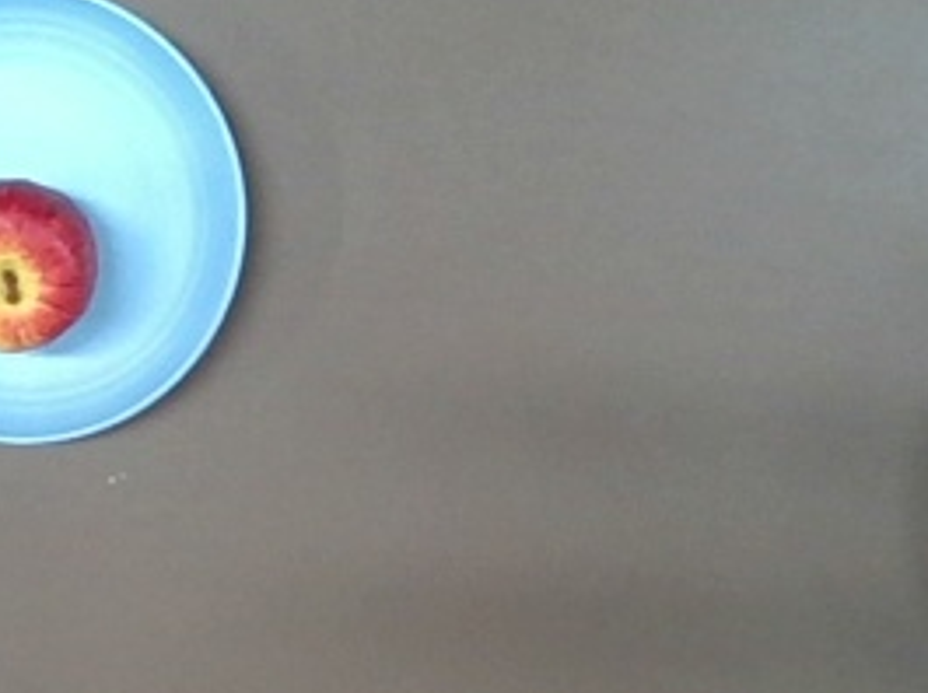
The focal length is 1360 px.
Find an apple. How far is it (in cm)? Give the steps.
Pixel: (12, 246)
Edge pixels: (14, 180), (14, 348)
Span in pixels = 348 - 180 = 168 px
Actual span ≈ 6.9 cm
Distance = focal length × actual span / span in pixels = 1360 × 6.9 / 168 = 55.9 cm
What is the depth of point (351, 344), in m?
0.629
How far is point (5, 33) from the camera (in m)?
0.588
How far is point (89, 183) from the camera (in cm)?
60.7
